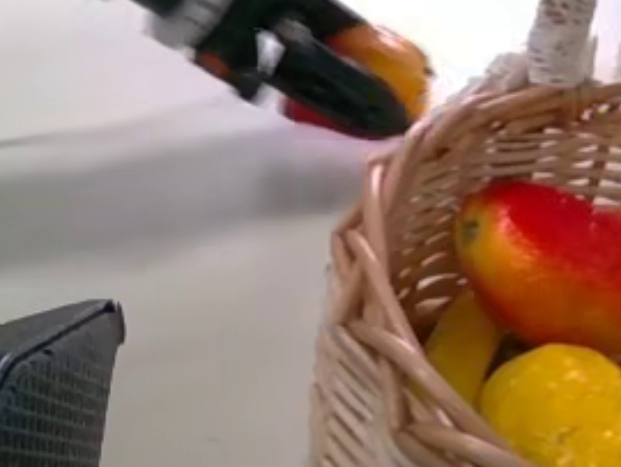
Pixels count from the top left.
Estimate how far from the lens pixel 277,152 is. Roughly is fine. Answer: 44 cm
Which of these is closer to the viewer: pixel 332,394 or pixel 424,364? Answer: pixel 424,364
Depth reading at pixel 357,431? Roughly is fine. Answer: 21 cm
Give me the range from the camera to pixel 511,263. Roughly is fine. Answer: 28 cm
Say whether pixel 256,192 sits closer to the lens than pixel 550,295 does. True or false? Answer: false
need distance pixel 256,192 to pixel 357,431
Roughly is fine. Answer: 21 cm
